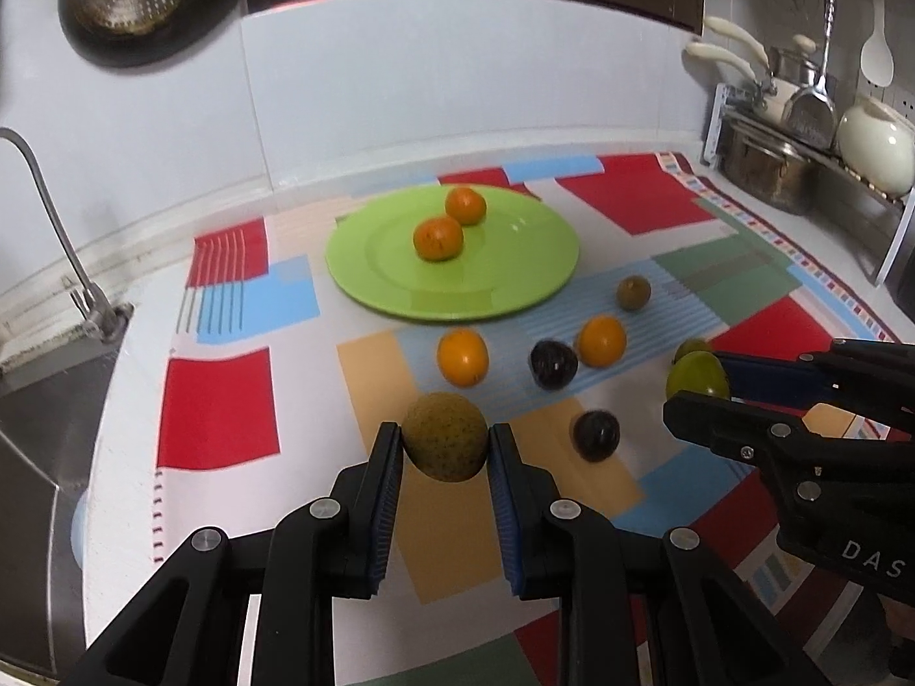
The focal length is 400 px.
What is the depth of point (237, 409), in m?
0.232
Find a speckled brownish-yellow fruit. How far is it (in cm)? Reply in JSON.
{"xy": [446, 437], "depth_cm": 10.9}
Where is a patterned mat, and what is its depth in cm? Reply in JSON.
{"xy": [219, 406], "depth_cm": 23.1}
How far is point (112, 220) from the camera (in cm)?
33.1
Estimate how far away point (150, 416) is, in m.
0.228
